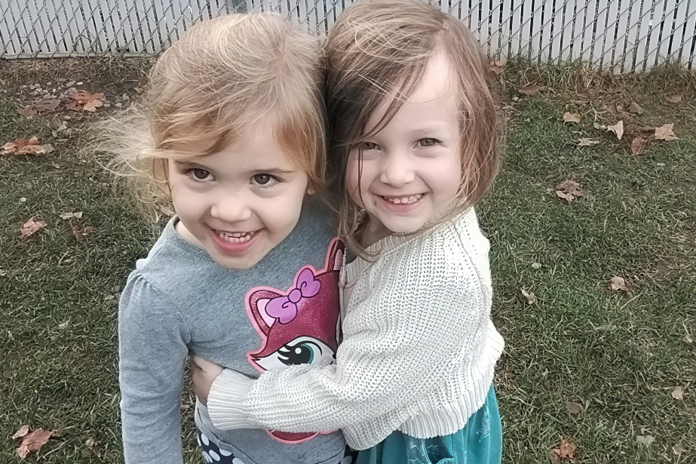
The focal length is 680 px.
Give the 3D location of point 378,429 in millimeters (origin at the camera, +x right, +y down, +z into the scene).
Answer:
(65, 423, 1456)

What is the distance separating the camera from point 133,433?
4.69 feet

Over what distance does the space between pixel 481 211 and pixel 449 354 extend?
8.62 feet

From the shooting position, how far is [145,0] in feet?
17.6

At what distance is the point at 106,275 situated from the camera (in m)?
3.60

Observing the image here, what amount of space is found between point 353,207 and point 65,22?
4952 millimetres

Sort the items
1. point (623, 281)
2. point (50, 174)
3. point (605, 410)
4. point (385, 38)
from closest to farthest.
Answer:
point (385, 38) < point (605, 410) < point (623, 281) < point (50, 174)

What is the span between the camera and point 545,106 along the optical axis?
15.6 ft

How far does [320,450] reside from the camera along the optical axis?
61.6 inches

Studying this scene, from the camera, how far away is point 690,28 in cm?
498

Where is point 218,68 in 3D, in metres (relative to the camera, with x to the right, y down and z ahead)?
(-0.22, -0.28, 1.17)

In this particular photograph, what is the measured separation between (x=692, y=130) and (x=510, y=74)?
1.32 m

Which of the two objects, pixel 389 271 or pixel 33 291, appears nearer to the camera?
pixel 389 271

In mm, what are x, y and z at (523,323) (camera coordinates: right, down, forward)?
(847, 440, 3286)

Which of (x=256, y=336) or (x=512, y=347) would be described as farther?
(x=512, y=347)

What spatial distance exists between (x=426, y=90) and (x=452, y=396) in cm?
63

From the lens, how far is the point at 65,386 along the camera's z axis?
3.09 meters

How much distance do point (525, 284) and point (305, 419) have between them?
7.63 feet

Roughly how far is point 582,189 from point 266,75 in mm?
3268

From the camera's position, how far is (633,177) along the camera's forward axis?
412 centimetres

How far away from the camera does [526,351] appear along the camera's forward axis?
3171 mm

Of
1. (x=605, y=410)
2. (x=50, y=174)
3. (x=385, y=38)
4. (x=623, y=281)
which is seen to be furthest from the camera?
(x=50, y=174)

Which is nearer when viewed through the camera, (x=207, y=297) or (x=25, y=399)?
(x=207, y=297)
